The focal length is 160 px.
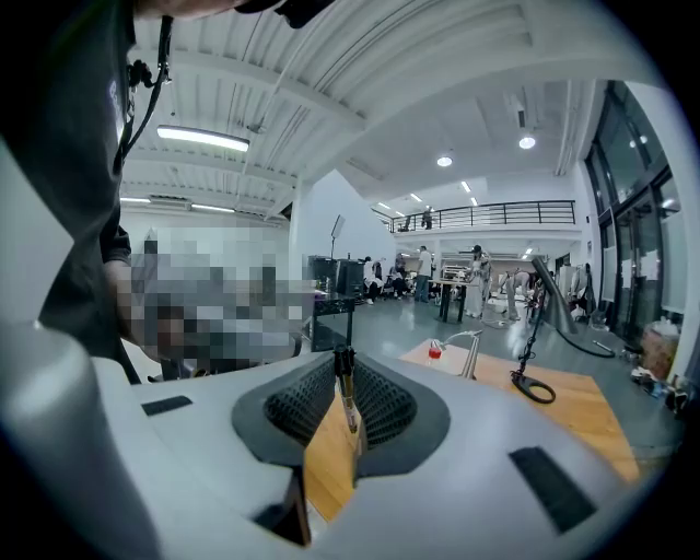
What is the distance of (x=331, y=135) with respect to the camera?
1.745 meters

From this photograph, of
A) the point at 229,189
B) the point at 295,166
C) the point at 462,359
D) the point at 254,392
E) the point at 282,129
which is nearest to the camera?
the point at 254,392

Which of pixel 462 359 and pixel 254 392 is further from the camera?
pixel 462 359

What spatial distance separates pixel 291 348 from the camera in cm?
12.3

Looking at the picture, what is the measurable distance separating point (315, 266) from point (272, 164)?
6.634 ft

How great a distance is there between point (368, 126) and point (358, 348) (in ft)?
8.486

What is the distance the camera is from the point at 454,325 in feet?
8.465

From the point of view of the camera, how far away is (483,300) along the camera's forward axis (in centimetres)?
299.8

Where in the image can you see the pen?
(347, 410)

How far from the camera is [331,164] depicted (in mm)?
2131

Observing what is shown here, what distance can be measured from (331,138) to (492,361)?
8.982 feet

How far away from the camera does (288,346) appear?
12.1cm

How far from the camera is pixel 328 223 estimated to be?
10.899 ft

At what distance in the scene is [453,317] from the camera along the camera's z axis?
2.967 m

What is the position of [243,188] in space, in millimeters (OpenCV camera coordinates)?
(-2528, -2123, 3258)

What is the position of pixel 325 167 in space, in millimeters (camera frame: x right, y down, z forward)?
(-366, -1666, 2222)

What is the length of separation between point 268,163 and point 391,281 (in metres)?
4.047
